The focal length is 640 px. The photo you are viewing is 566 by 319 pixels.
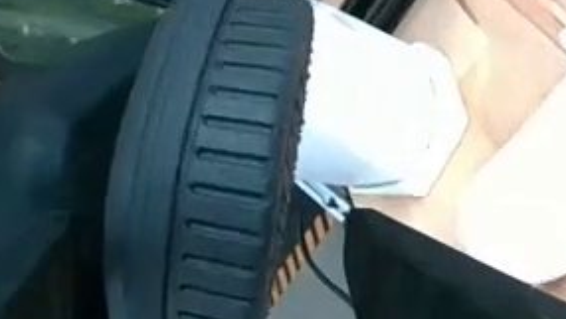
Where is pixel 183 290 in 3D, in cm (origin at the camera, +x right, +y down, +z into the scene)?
(-1.4, 1.8, 9.0)

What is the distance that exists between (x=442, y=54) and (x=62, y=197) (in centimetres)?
48.5

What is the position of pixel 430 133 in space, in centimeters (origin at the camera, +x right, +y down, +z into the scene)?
(10.7, -2.0, 51.2)

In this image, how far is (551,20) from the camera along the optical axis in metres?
0.465

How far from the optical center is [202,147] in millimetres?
86

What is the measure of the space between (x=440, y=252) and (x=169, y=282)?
0.037m

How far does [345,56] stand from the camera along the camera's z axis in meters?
0.461

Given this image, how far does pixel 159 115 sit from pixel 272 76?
0.65 inches

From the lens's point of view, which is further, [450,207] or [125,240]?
[450,207]

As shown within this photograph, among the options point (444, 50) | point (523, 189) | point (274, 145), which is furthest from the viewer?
point (444, 50)

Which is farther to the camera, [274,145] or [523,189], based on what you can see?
[523,189]

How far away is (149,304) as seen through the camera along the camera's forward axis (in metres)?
0.091

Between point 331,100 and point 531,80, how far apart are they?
134mm

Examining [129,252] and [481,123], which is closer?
[129,252]

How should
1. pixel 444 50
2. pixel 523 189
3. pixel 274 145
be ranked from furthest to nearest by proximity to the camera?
pixel 444 50 > pixel 523 189 > pixel 274 145

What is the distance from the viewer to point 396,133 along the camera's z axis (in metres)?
0.494

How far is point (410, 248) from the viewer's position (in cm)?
9.4

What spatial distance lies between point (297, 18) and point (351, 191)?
520 mm

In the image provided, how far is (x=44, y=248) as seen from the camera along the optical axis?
83 mm

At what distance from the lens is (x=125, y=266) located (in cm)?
9.0

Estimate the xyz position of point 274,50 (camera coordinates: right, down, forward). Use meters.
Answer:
(-0.002, -0.015, 0.091)

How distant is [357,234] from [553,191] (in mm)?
362

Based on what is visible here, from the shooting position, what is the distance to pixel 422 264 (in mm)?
88
